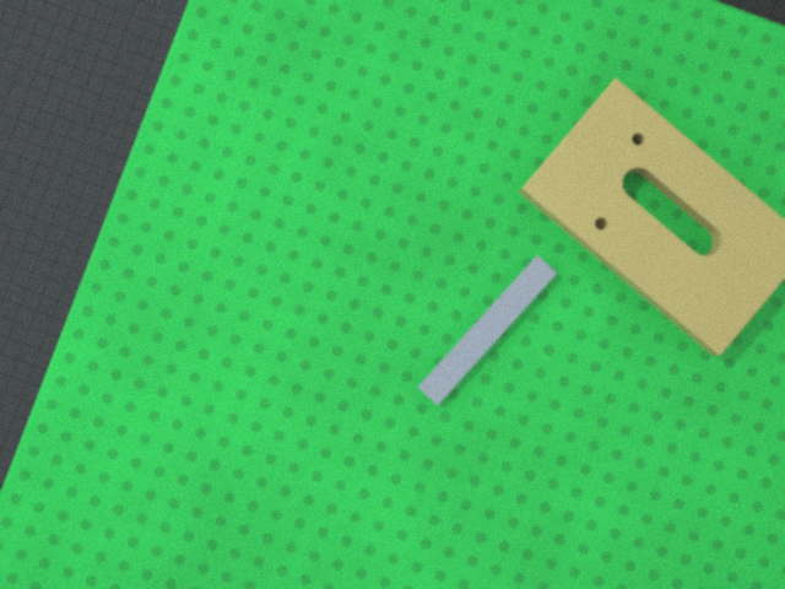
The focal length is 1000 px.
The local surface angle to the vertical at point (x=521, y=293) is 90°.
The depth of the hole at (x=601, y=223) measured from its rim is 0.8 cm.
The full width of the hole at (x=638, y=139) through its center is 0.6 cm.
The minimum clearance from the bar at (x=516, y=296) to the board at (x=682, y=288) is 1.8 cm.
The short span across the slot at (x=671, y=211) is 1.5 cm.
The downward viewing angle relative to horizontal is 88°.
